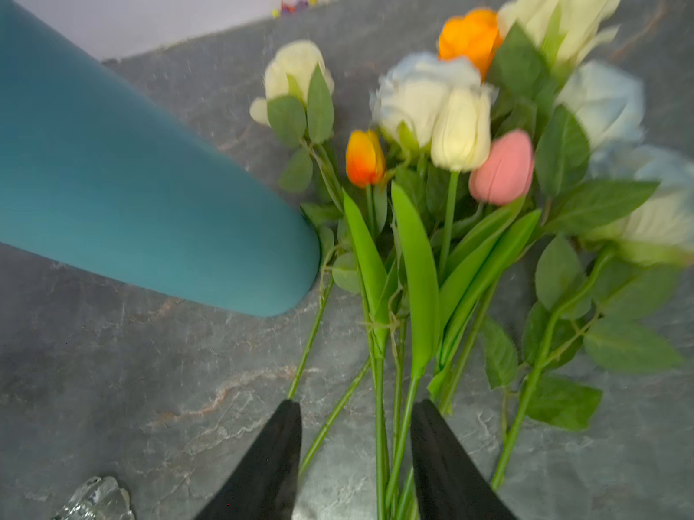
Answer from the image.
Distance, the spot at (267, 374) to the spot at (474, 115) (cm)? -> 25.1 centimeters
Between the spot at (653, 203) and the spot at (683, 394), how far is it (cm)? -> 11.6 centimeters
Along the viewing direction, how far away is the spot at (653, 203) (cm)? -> 16.7 centimeters
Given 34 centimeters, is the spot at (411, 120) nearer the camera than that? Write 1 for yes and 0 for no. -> 1
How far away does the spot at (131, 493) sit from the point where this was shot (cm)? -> 27.5 centimeters
